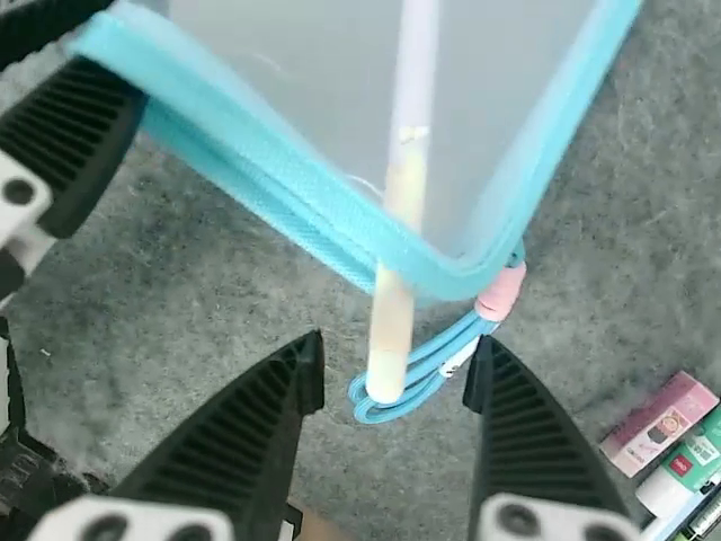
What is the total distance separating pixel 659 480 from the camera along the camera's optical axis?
0.27 m

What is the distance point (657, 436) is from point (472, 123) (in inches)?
7.16

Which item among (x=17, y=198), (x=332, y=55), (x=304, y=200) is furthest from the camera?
(x=332, y=55)

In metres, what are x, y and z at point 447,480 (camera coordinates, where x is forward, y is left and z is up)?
(0.279, -0.042, -0.115)

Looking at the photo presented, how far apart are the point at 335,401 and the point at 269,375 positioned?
0.525 ft

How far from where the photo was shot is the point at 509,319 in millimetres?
257

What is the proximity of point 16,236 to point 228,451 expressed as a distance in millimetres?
71

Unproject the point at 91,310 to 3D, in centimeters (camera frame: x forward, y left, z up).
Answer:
(25.1, 13.7, -1.9)

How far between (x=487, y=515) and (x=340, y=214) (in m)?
0.10

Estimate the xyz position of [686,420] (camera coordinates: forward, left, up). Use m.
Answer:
(0.255, -0.158, -0.075)

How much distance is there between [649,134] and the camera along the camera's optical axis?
23.7cm

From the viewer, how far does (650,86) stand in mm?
234

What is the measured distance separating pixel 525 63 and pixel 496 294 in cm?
10.4

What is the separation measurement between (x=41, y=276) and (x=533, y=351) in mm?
246

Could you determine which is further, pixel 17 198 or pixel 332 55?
pixel 332 55

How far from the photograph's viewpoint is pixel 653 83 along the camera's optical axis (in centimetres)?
23.4

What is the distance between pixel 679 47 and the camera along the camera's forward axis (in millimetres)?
233

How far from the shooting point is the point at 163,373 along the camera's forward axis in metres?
0.26

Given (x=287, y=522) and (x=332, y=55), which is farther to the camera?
(x=287, y=522)

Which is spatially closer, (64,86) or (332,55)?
(64,86)

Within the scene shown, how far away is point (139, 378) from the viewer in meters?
0.26

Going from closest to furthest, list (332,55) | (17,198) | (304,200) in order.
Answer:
(17,198), (304,200), (332,55)

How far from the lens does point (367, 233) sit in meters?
0.15
